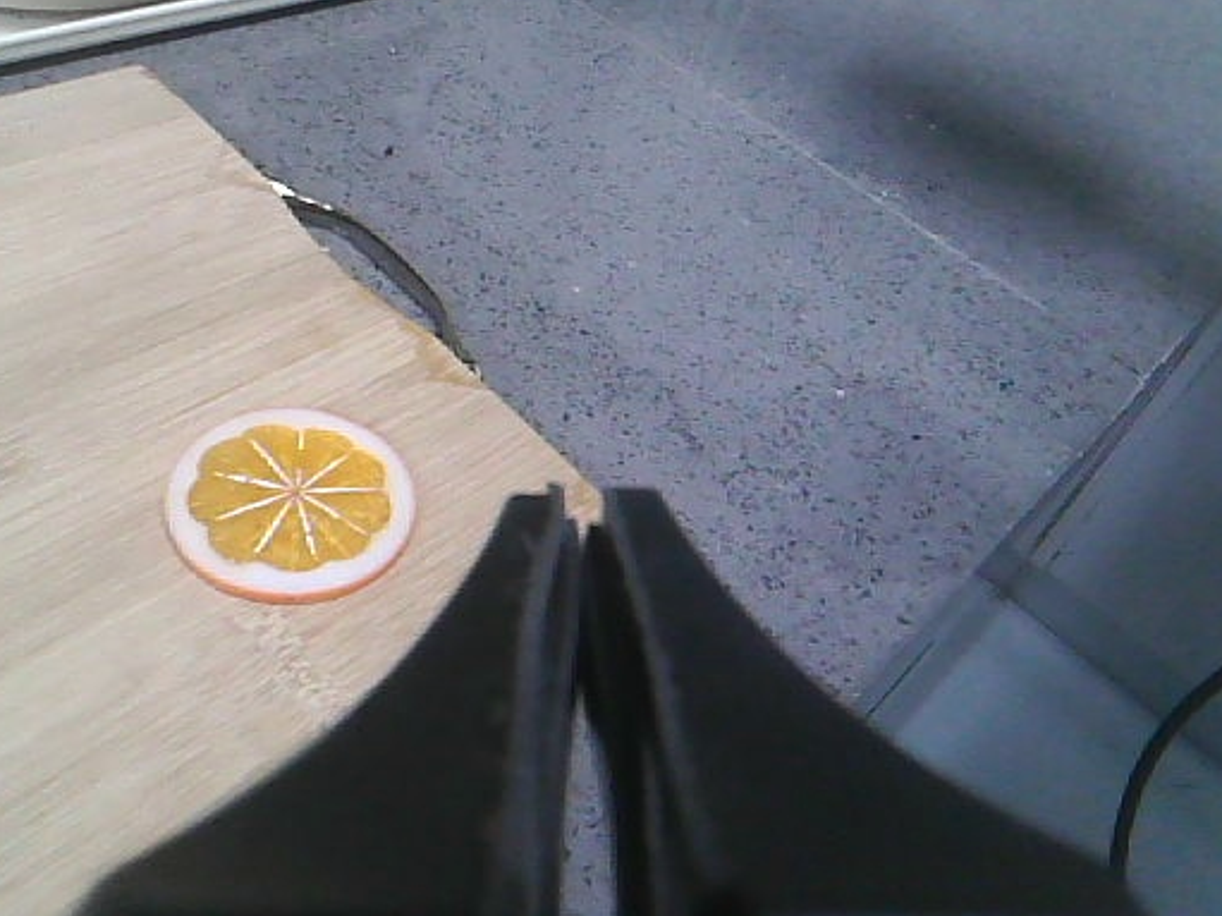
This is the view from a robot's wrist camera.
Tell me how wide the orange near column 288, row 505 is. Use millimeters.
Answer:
about 57 mm
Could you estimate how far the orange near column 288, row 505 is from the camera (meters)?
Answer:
about 0.282 m
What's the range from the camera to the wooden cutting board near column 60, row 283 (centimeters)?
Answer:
about 32.7 cm
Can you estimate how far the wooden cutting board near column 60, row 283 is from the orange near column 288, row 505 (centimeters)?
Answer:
about 10.2 cm
